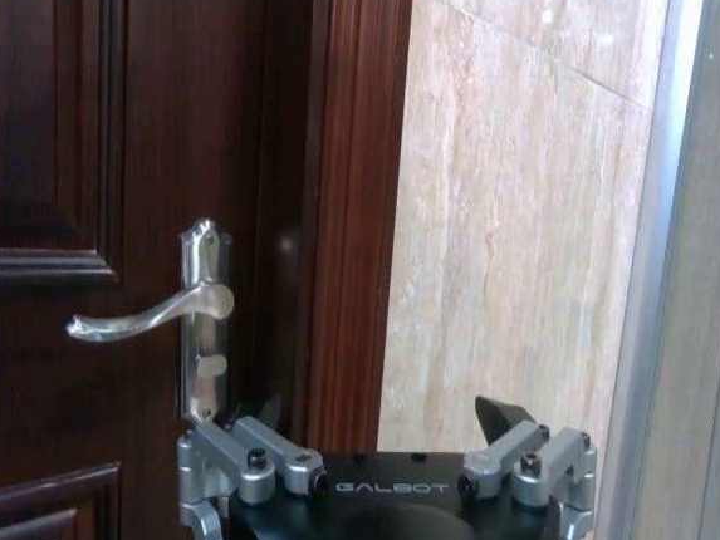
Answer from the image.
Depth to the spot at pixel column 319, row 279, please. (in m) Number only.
0.327
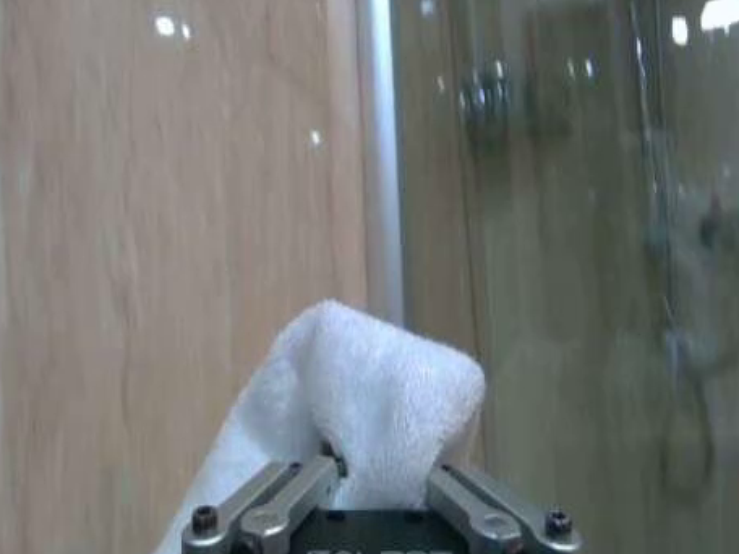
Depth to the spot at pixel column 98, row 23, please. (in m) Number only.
0.277
